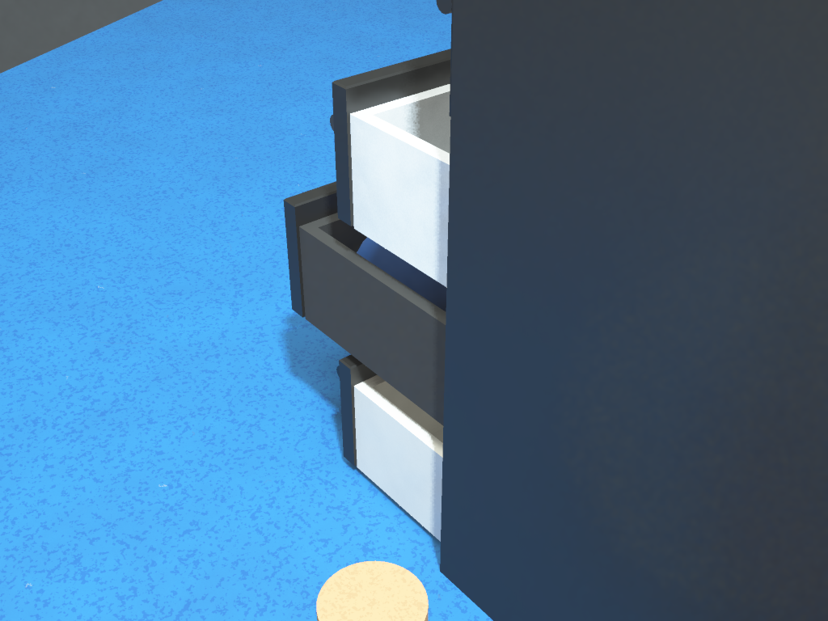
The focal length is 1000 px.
1. If you stretched a string from the point at x=356, y=237 straight to the point at x=800, y=570, how long would it be? Report lengths in centimetres.
33.7
2. Judging from the image, how far is the point at x=471, y=419 from the point at x=22, y=10? Report lengths in centimetres.
260.6
3. Q: distance between the point at x=758, y=12 and the point at x=540, y=63? Report lengths in centimetres.
9.4
